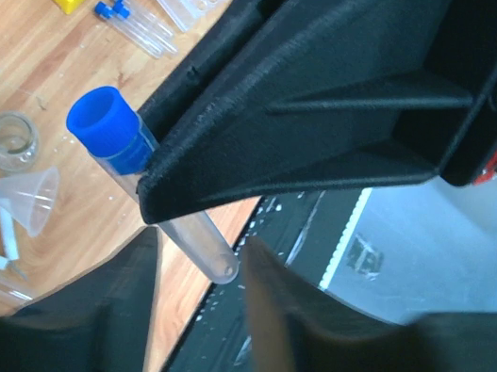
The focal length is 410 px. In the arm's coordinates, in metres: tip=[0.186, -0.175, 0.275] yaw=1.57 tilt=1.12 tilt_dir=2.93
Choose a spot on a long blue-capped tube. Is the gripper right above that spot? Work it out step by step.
Long blue-capped tube: pixel (103, 122)
Going straight down, the gripper lands at: (93, 256)
Gap right in the image: about -0.046 m (as if seen from straight overhead; perspective puts the point's pixel right of the landing spot)
Gap up in the image: about 0.016 m
Image right, in the arm's axes = (cos(yaw), sin(yaw)) = (cos(1.57), sin(1.57)) = (0.001, 1.000)
Image up, in the arm's axes = (-sin(yaw), cos(yaw)) = (-1.000, 0.001)
Move = gap right * image right + gap up * image up = -0.046 * (0.001, 1.000) + 0.016 * (-1.000, 0.001) = (-0.016, -0.046) m
Target = tip + move = (0.186, -0.175) + (-0.016, -0.046) = (0.170, -0.221) m
Distance to move = sqrt((-0.016)^2 + (-0.046)^2) = 0.049 m
Lined up (within 0.02 m)? 0.049 >= 0.02, so no
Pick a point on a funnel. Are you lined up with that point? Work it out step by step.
Funnel: pixel (24, 192)
Going straight down, the gripper lands at: (93, 256)
Gap right in the image: about -0.066 m
Gap up in the image: about 0.051 m
Image right, in the arm's axes = (cos(yaw), sin(yaw)) = (cos(1.57), sin(1.57)) = (0.001, 1.000)
Image up, in the arm's axes = (-sin(yaw), cos(yaw)) = (-1.000, 0.001)
Move = gap right * image right + gap up * image up = -0.066 * (0.001, 1.000) + 0.051 * (-1.000, 0.001) = (-0.051, -0.066) m
Target = tip + move = (0.186, -0.175) + (-0.051, -0.066) = (0.135, -0.241) m
Distance to move = sqrt((-0.051)^2 + (-0.066)^2) = 0.083 m
Lined up (within 0.02 m)? 0.083 >= 0.02, so no
